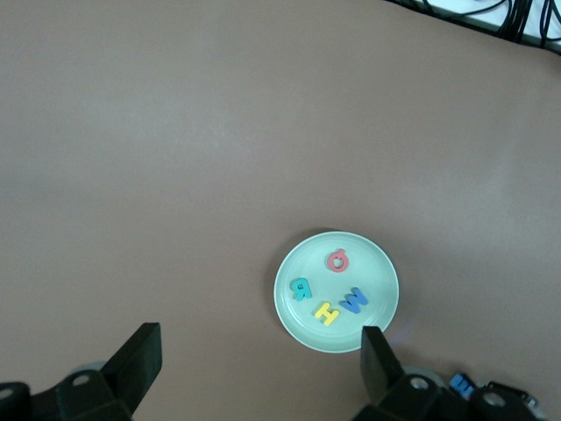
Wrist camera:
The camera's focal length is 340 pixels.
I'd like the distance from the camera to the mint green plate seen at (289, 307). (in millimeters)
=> about 558 millimeters
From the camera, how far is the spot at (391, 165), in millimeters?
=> about 547 millimeters
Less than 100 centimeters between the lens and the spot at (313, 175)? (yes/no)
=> yes
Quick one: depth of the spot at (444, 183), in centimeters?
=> about 55.1 centimeters
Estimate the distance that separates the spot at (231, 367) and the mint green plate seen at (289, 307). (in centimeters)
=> about 14.9 centimeters
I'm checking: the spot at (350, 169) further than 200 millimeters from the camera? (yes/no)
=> yes
